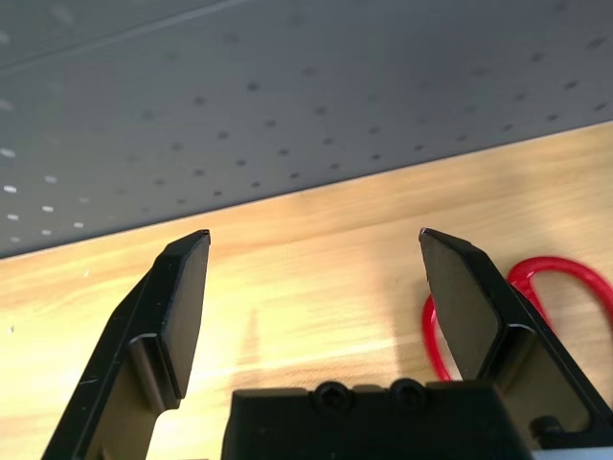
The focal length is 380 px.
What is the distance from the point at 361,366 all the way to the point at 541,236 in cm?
11.3

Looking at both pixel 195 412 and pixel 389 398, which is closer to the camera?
pixel 389 398

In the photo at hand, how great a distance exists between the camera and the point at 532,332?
0.260ft

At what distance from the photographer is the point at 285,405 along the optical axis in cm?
6.0

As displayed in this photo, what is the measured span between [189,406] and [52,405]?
0.087m

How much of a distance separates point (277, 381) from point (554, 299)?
0.465ft

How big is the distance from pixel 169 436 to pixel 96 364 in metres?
0.153

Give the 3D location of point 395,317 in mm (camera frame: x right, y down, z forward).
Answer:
(46, 44, 195)

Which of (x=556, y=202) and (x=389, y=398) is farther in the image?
(x=556, y=202)

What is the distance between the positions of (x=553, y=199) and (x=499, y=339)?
0.486 feet

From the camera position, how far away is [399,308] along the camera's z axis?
196 millimetres

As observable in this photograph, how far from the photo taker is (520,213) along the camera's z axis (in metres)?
0.198

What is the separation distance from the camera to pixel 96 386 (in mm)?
67

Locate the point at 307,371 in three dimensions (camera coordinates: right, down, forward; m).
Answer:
(0.001, 0.072, 0.195)

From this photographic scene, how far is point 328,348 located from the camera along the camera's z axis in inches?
7.77

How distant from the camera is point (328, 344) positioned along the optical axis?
7.79 inches

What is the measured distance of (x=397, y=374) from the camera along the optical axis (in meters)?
0.184

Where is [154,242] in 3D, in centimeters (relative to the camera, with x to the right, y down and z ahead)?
(-9.8, 0.7, 24.6)

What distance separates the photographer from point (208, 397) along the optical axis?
0.661 feet

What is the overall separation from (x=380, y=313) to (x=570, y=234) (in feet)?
0.338
